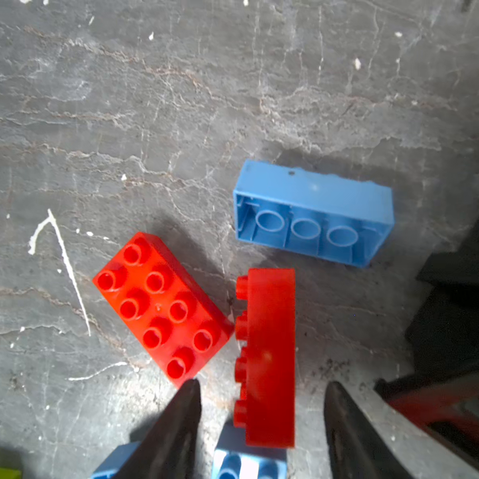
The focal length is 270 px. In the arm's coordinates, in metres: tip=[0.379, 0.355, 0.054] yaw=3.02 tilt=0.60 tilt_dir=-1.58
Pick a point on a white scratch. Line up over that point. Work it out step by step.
White scratch: pixel (52, 218)
Going straight down, the gripper lands at: (261, 384)
Offset right in the picture ≈ -0.120 m
Offset up in the picture ≈ 0.068 m
Picture right, in the arm's axes = (cos(yaw), sin(yaw)) = (cos(3.02), sin(3.02)) = (-0.993, 0.121)
Picture up, in the arm's axes = (-sin(yaw), cos(yaw)) = (-0.121, -0.993)
Move = offset right * picture right + offset up * picture up = -0.120 * (-0.993, 0.121) + 0.068 * (-0.121, -0.993) = (0.111, -0.082) m
Goal = tip + move = (0.379, 0.355) + (0.111, -0.082) = (0.490, 0.273) m
Length of the move = sqrt(0.111^2 + (-0.082)^2) = 0.138 m
Lined up already (within 0.02 m)? 0.138 >= 0.02, so no
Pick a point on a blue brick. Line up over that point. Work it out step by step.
Blue brick: pixel (309, 213)
Going straight down, the gripper lands at: (261, 384)
Offset right in the picture ≈ 0.021 m
Offset up in the picture ≈ 0.063 m
Picture right, in the arm's axes = (cos(yaw), sin(yaw)) = (cos(3.02), sin(3.02)) = (-0.993, 0.121)
Picture up, in the arm's axes = (-sin(yaw), cos(yaw)) = (-0.121, -0.993)
Move = offset right * picture right + offset up * picture up = 0.021 * (-0.993, 0.121) + 0.063 * (-0.121, -0.993) = (-0.028, -0.060) m
Goal = tip + move = (0.379, 0.355) + (-0.028, -0.060) = (0.351, 0.295) m
Length of the move = sqrt((-0.028)^2 + (-0.060)^2) = 0.066 m
Lined up already (within 0.02 m)? 0.066 >= 0.02, so no
